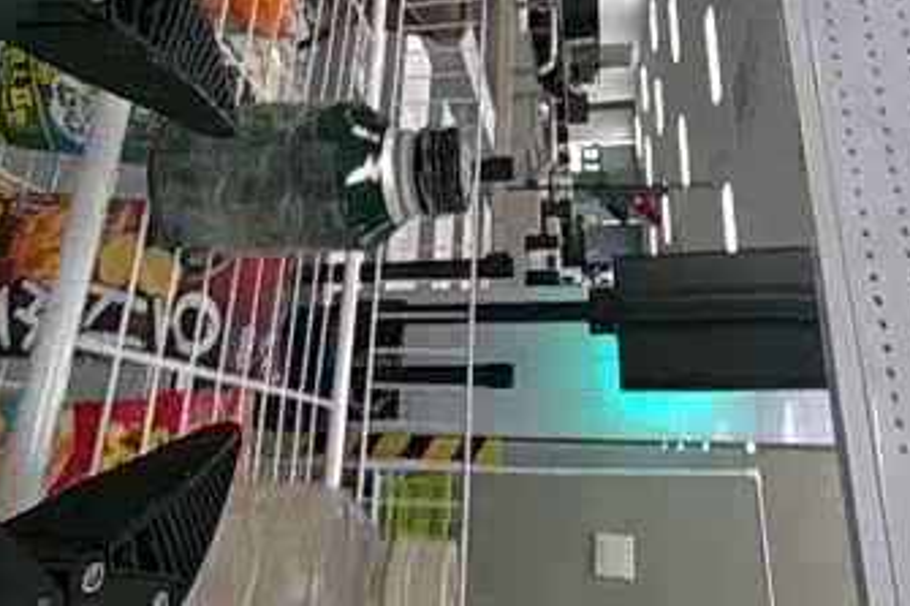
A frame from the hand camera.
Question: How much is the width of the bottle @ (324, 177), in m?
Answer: The bottle @ (324, 177) is approximately 0.057 metres in width.

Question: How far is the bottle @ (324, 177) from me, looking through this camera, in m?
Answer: From the lens, the bottle @ (324, 177) is about 0.229 metres away.

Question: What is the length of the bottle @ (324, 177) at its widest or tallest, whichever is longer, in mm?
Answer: The span of the bottle @ (324, 177) along its longest direction is 133 millimetres.

